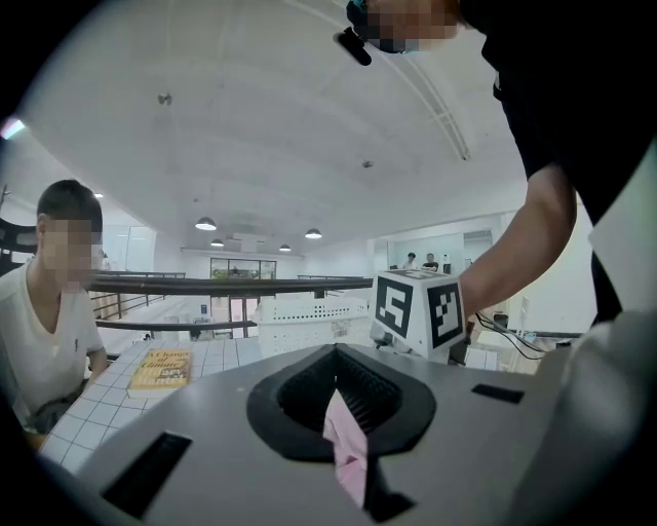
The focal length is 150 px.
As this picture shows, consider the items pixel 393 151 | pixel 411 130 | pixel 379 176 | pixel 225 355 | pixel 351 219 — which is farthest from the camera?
pixel 351 219

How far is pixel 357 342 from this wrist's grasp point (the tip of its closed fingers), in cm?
24.5

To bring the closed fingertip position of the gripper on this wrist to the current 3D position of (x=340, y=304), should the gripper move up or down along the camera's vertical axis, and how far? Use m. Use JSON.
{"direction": "down", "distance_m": 0.097}

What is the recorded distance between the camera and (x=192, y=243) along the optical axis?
17.287ft

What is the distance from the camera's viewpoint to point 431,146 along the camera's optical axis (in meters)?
2.338

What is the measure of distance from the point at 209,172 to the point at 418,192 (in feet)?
16.743

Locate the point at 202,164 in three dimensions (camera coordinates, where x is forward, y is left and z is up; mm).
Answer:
(2632, 2961, 2317)

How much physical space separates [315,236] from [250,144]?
3.053m

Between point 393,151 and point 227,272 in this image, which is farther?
point 227,272

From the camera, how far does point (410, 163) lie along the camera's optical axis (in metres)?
3.005

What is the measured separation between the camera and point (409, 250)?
16.444ft

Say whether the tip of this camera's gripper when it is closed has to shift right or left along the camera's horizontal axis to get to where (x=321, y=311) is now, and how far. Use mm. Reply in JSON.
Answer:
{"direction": "left", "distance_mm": 36}

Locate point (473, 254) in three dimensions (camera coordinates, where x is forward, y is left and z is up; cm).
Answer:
(393.0, -463.6, 31.9)

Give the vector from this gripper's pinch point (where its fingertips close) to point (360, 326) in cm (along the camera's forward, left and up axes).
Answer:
(20.5, -5.8, -8.0)

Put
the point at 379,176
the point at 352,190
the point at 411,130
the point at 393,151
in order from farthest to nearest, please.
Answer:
the point at 352,190 > the point at 379,176 > the point at 393,151 > the point at 411,130

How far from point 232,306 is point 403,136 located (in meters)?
8.946

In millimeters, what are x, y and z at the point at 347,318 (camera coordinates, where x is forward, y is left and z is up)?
(301, -35, -111)

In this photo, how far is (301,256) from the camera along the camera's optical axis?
23.518 feet

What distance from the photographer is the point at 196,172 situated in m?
2.776

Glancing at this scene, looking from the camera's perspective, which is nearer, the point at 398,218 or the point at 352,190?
the point at 398,218

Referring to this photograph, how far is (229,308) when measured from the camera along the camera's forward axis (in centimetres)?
665.3

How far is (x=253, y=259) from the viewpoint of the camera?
21.917ft

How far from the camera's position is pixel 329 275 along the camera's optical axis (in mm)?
6172

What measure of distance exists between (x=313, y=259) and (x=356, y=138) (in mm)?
4987

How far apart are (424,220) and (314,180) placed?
295.8 cm

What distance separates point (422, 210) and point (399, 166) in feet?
3.872

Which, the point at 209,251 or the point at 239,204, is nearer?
the point at 239,204
